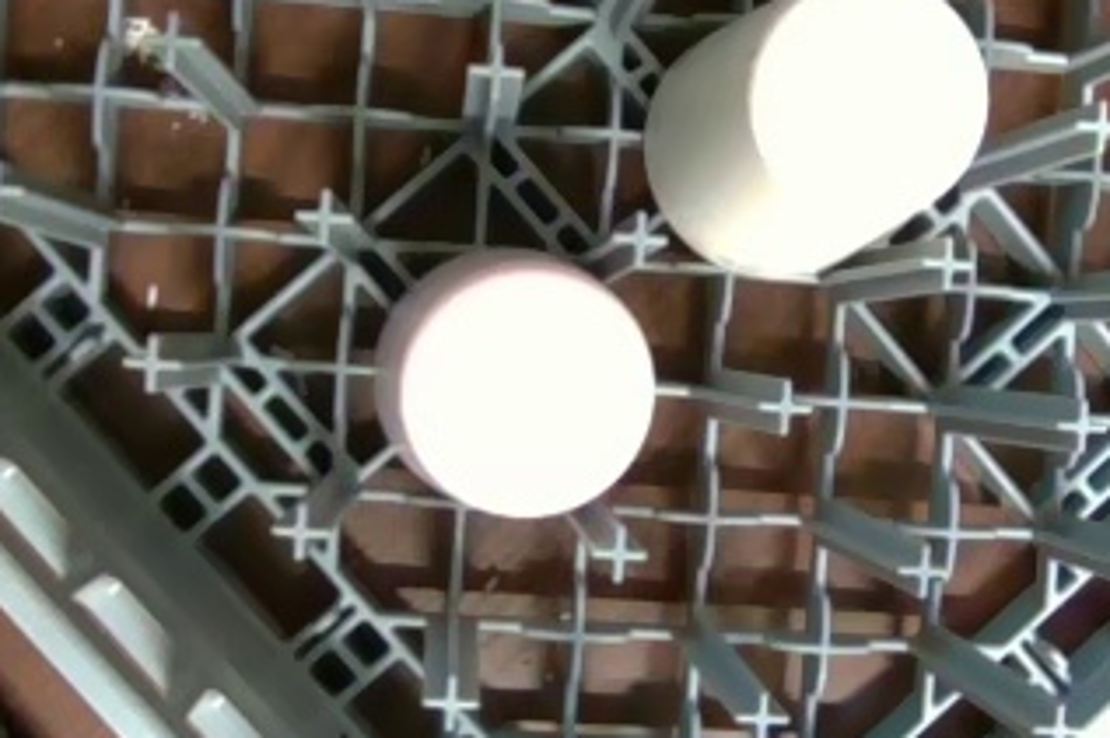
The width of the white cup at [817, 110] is 0.059 m.
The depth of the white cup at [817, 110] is 0.257 m.
